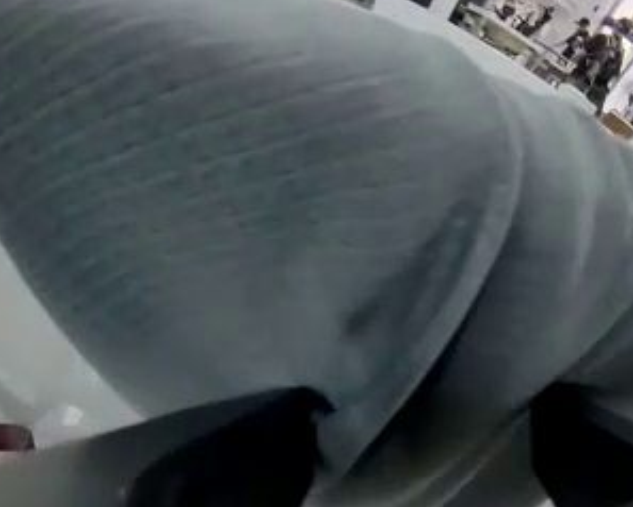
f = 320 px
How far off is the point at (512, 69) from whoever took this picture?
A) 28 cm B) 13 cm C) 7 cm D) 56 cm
D) 56 cm
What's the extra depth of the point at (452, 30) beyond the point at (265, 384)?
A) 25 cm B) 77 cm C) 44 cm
C) 44 cm
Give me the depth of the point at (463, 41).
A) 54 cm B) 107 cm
A) 54 cm
